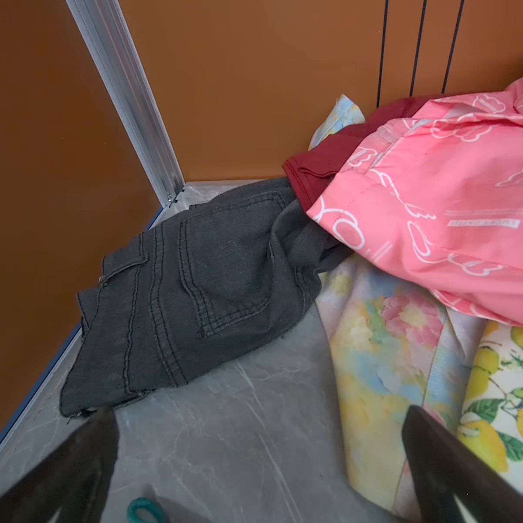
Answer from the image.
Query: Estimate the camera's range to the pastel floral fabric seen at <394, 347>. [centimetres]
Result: 21.1 centimeters
